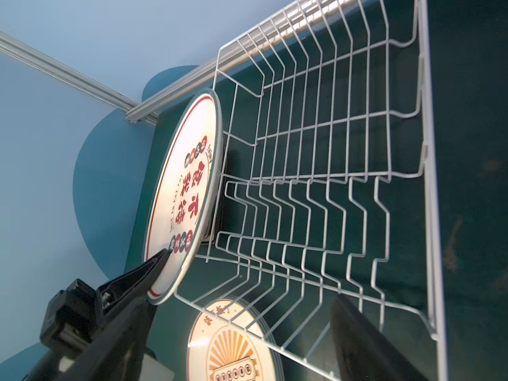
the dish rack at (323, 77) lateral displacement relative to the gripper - right by 155 mm
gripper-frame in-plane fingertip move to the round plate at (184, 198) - left by 59 mm / down by 54 mm
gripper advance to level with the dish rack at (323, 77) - 379 mm
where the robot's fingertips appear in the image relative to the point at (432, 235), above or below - below
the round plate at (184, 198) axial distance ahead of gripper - 174 mm
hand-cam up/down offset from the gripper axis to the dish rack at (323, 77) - up by 54 mm
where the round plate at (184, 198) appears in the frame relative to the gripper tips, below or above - above
